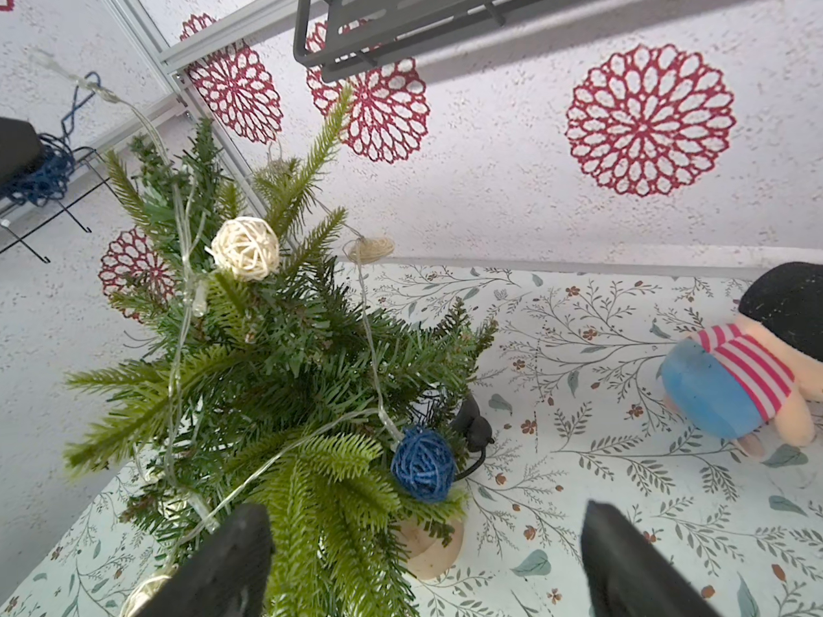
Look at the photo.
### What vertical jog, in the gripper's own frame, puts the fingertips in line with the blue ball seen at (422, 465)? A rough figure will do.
The gripper's vertical error to the blue ball seen at (422, 465), expressed in its own frame, is 7 cm down.

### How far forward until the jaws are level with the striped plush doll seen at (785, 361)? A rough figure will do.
Close to 23 cm.

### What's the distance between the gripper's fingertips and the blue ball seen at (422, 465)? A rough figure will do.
About 11 cm from the blue ball seen at (422, 465).

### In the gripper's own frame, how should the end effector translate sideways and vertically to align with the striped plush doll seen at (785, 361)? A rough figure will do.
In the tool frame, pointing the fingers straight at the striped plush doll seen at (785, 361) calls for a shift of 29 cm to the right and 12 cm down.

